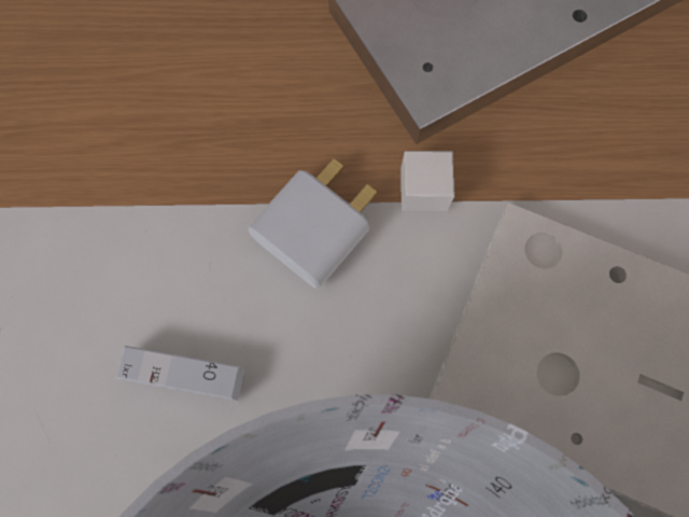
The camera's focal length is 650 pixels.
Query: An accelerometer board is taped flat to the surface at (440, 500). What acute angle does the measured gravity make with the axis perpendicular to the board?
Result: 57°.
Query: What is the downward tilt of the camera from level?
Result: 75°.
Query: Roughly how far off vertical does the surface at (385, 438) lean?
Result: 23°.
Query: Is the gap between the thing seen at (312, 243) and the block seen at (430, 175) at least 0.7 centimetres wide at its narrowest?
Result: Yep.
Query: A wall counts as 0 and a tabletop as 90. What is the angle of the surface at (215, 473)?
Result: 17°.
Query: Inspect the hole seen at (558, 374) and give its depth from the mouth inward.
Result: 0.6 centimetres.
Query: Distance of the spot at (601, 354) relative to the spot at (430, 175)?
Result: 11.8 centimetres.
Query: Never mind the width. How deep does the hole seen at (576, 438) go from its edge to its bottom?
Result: 0.5 centimetres.
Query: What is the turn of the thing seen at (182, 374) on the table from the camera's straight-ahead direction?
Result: 81°.
